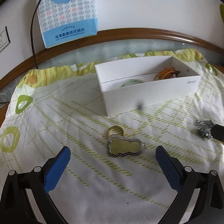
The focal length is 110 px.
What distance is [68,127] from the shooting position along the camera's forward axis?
152 millimetres

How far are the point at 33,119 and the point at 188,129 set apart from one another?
0.27 metres

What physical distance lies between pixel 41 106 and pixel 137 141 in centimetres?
20.8

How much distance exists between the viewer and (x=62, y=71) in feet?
0.92

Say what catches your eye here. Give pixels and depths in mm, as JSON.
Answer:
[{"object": "gourd pendant", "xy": [124, 147], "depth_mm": 118}]

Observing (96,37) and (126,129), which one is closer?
(126,129)

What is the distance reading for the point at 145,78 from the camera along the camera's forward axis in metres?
0.21

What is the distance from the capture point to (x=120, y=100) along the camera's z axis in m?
0.14

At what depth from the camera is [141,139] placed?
12.6cm

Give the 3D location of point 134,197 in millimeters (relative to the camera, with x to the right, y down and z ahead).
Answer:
(23, 88, 81)

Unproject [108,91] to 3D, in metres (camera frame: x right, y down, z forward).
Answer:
(-0.004, -0.025, 0.126)

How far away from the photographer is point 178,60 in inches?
7.18

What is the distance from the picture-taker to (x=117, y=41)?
0.29m

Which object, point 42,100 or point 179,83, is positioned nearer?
point 179,83

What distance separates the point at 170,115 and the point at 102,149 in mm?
110

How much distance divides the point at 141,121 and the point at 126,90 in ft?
0.16

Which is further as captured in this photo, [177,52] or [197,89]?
[177,52]

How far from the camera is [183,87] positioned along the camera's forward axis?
14.8 centimetres
